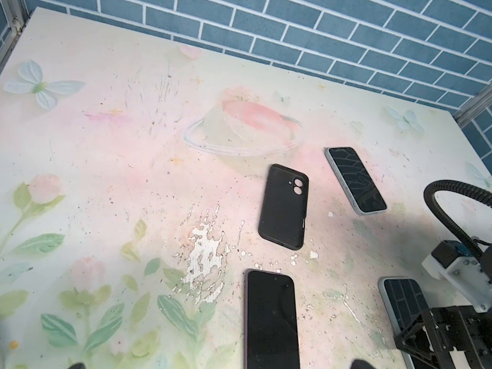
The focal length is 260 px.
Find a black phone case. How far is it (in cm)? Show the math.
Position in the image: (283, 208)
Endpoints: (263, 203), (306, 210)
Size in the image = sqrt((306 - 263)^2 + (210 - 203)^2) = 44 px
Physical size ≈ 7.8 cm
Depth = focal length * physical size / size in the image = 260 * 7.8 / 44 = 46.1 cm
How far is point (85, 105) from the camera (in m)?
0.450
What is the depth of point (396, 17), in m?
0.599
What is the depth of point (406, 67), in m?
0.695
